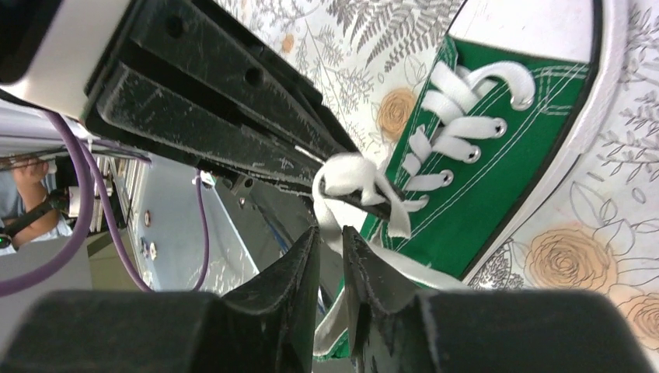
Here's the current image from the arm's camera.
the sneaker at (507,118) depth value (mm): 164
the sneaker at (507,118) side-to-side offset (mm; positive means right): 86
